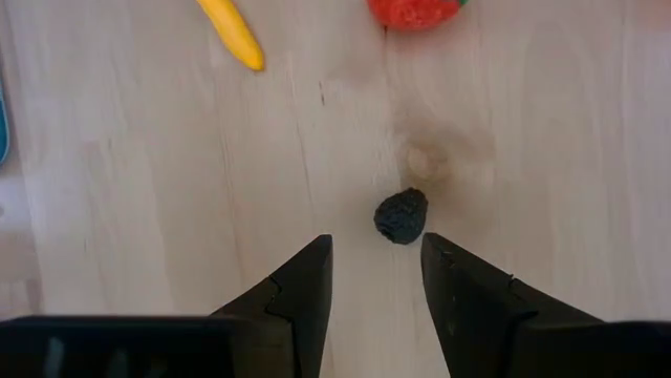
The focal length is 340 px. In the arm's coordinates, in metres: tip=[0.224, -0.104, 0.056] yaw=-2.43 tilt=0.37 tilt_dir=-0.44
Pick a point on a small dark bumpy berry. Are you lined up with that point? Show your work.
Small dark bumpy berry: pixel (402, 210)
Spot straight below the gripper: (376, 234)
Offset right in the image ≈ 0.011 m
Offset up in the image ≈ 0.011 m
Image right, in the arm's axes = (cos(yaw), sin(yaw)) = (cos(-2.43), sin(-2.43)) = (-0.757, -0.653)
Image up, in the arm's axes = (-sin(yaw), cos(yaw)) = (0.653, -0.757)
Move = offset right × image right + offset up × image up = 0.011 × (-0.757, -0.653) + 0.011 × (0.653, -0.757) = (-0.001, -0.016) m
Target = tip + move = (0.224, -0.104) + (-0.001, -0.016) = (0.223, -0.120) m
Length of the move = √((-0.001)² + (-0.016)²) = 0.016 m
Lined up (within 0.02 m)? 0.016 < 0.02, so yes
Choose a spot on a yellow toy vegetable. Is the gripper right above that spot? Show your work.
Yellow toy vegetable: pixel (253, 59)
Spot straight below the gripper: (376, 234)
Offset right in the image ≈ -0.061 m
Offset up in the image ≈ 0.086 m
Image right, in the arm's axes = (cos(yaw), sin(yaw)) = (cos(-2.43), sin(-2.43)) = (-0.757, -0.653)
Image up, in the arm's axes = (-sin(yaw), cos(yaw)) = (0.653, -0.757)
Move = offset right × image right + offset up × image up = -0.061 × (-0.757, -0.653) + 0.086 × (0.653, -0.757) = (0.102, -0.025) m
Target = tip + move = (0.224, -0.104) + (0.102, -0.025) = (0.326, -0.129) m
Length of the move = √(0.102² + (-0.025)²) = 0.105 m
Lined up (within 0.02 m)? 0.105 ≥ 0.02, so no
